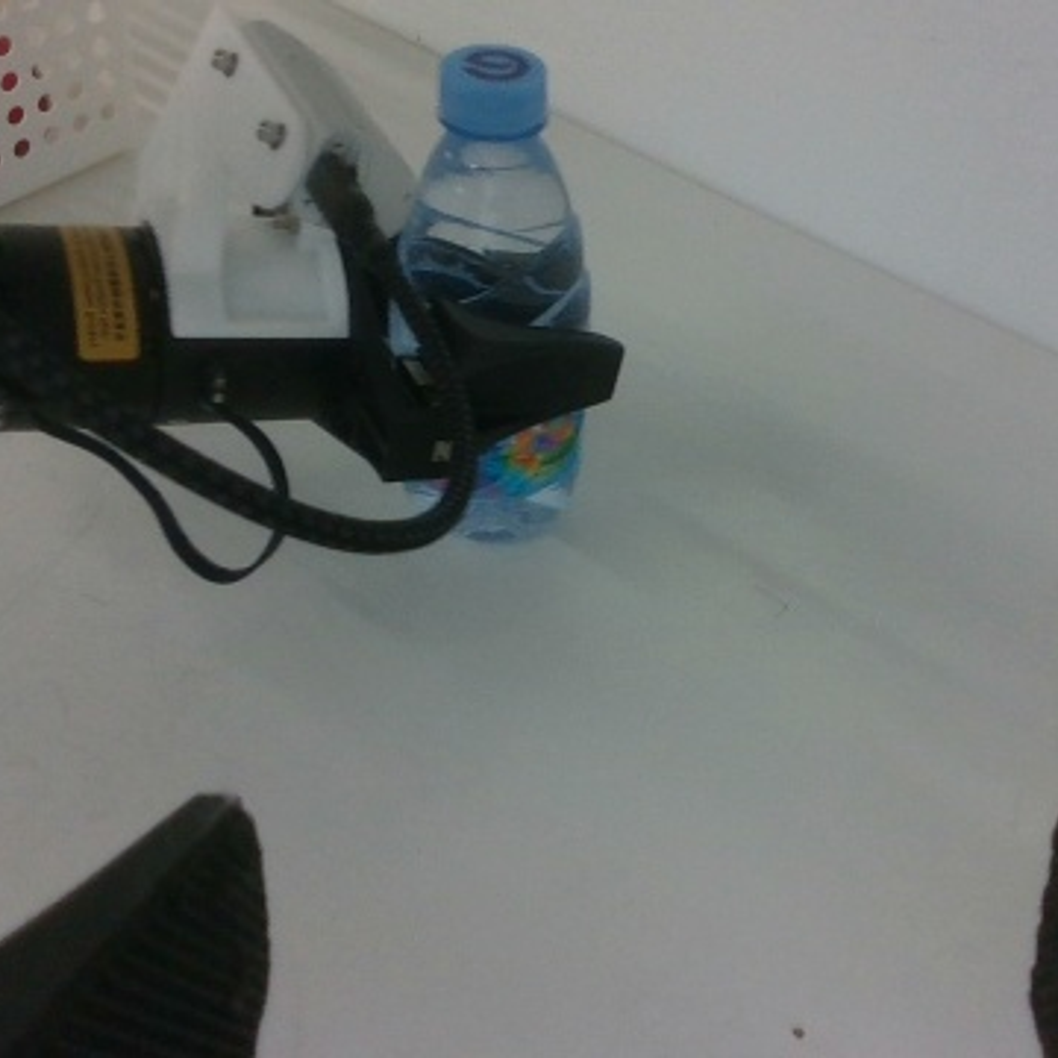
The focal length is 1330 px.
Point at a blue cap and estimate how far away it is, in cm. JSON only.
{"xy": [489, 72], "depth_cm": 37.5}
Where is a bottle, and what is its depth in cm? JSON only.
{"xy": [489, 248], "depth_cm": 39.3}
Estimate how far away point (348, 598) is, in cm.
47.3
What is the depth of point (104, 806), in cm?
40.5
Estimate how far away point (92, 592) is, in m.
0.46
